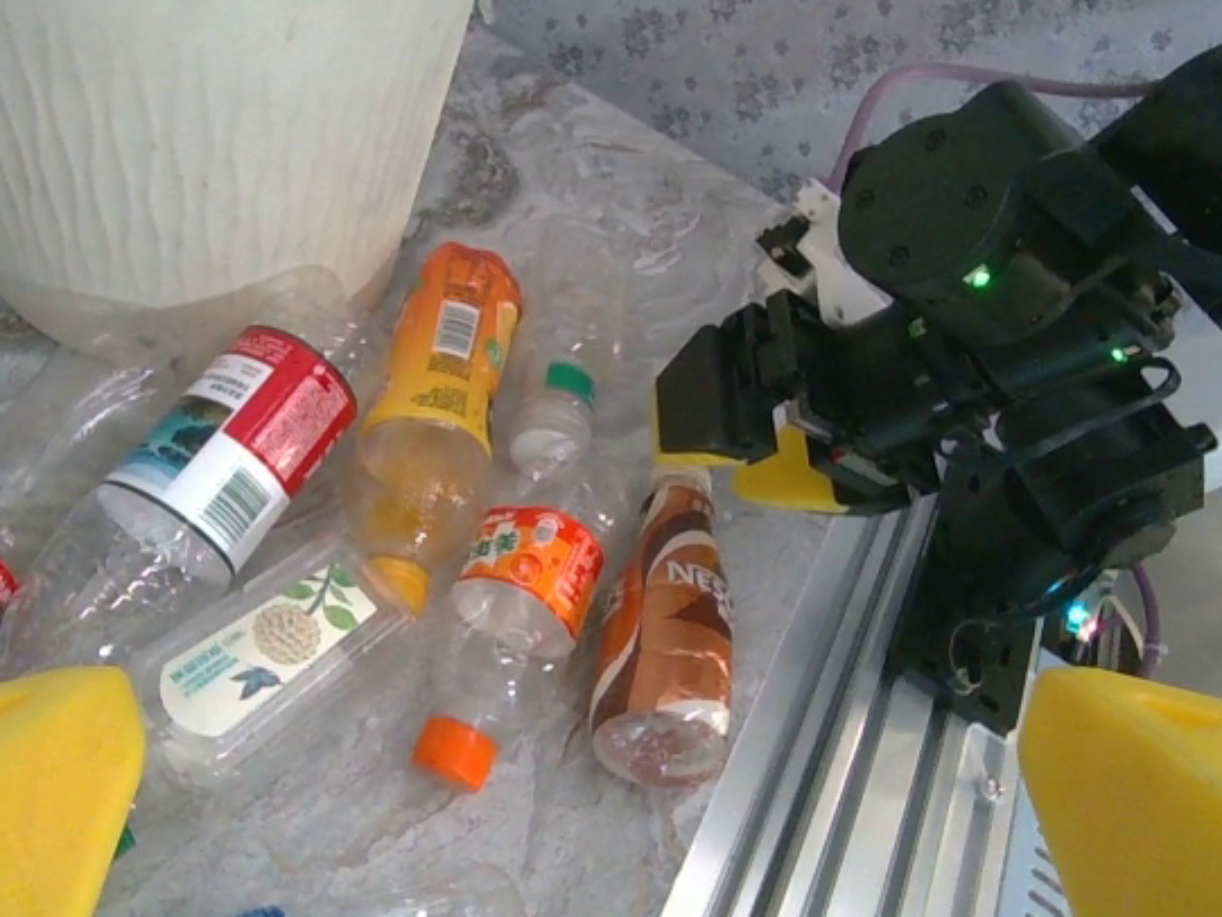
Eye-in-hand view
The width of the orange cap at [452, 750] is two centimetres.
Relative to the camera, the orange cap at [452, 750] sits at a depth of thirty-three centimetres.
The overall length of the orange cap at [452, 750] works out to three centimetres.
